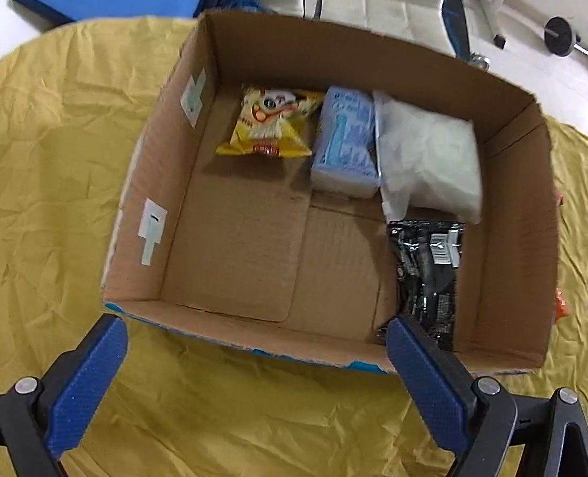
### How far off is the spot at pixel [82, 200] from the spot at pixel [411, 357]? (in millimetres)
About 330 mm apart.

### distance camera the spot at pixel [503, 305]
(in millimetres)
259 mm from the camera.

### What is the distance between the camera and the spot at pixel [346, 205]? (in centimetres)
The spot at pixel [346, 205] sits about 30.8 cm away.

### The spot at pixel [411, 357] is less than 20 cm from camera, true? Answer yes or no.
yes

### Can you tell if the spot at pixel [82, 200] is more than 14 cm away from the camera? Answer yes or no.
yes

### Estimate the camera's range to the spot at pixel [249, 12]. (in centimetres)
I'd estimate 22.2 cm.

